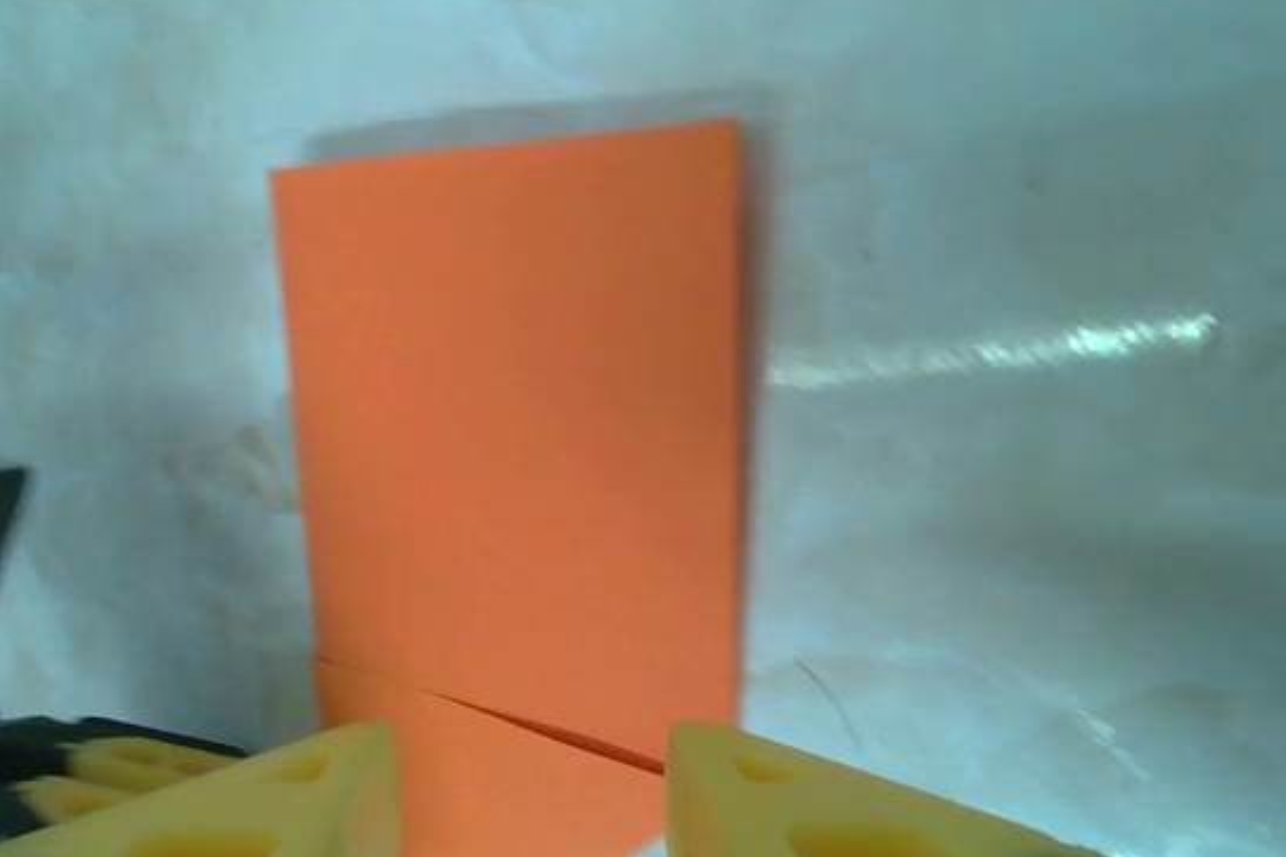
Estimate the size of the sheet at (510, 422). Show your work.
Actual span ≈ 9.7 cm
Endpoints: (506, 146), (516, 717)
Span in the image = √((516 − 506)² + (717 − 146)²) = 571 px
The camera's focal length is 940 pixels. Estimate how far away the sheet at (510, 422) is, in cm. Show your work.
Depth = focal length × actual span / span in the image = 940 × 9.7 / 571 = 16.0 cm
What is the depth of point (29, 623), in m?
0.296
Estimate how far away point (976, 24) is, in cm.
10.6
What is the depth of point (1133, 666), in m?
0.104
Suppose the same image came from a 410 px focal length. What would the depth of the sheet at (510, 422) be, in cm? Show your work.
Depth = focal length × actual span / span in the image = 410 × 9.7 / 571 = 7.0 cm
